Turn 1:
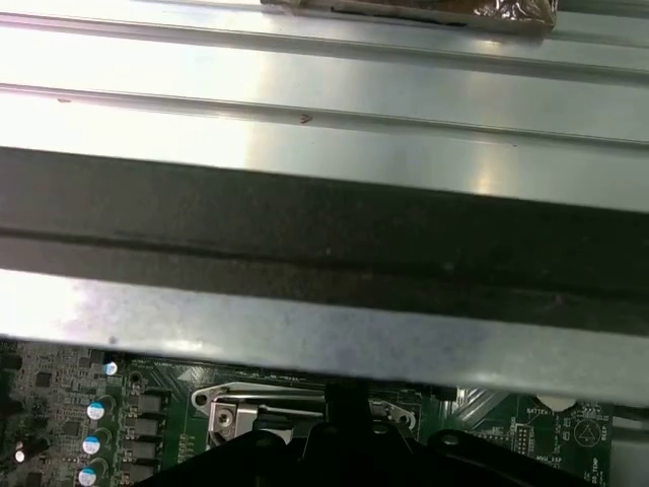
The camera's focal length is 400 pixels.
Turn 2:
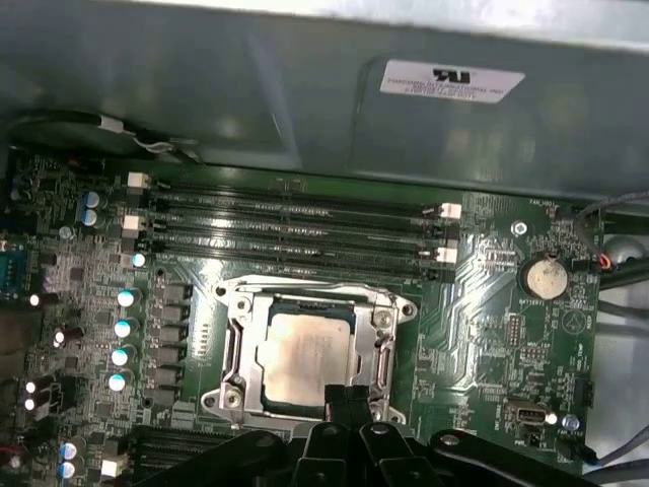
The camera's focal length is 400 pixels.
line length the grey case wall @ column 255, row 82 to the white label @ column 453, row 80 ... 51 mm.
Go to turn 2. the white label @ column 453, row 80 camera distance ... 92 mm.
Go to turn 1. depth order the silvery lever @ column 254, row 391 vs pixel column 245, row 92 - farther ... Pixel column 245, row 92.
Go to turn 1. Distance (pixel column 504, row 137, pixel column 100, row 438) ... 252 mm.
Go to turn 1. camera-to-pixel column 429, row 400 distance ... 184 mm.
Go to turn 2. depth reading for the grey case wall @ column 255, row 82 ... 107 mm.
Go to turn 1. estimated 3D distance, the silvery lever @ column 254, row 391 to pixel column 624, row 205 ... 217 mm.
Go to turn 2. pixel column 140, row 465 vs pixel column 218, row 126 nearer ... Pixel column 218, row 126.
